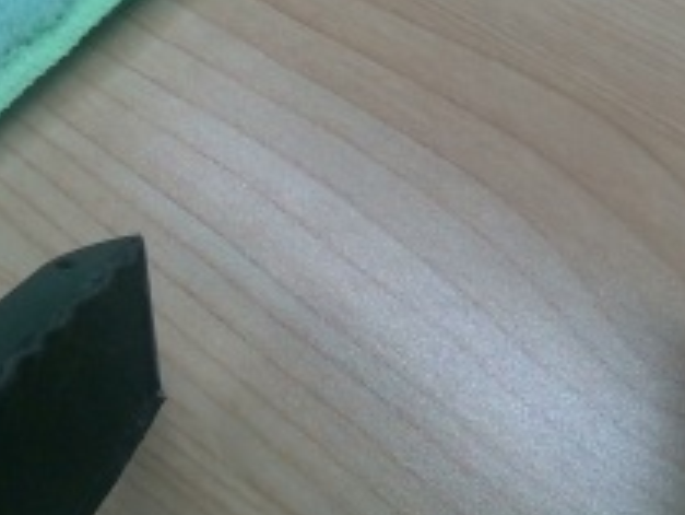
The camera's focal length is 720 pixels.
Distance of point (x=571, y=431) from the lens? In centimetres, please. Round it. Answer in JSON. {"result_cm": 11}
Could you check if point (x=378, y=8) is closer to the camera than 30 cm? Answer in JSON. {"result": true}
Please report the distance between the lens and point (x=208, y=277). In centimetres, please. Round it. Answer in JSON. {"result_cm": 12}
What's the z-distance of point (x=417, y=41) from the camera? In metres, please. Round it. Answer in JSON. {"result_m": 0.14}
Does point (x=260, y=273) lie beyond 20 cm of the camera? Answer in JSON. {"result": false}
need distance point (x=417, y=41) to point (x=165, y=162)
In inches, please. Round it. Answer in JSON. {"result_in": 2}
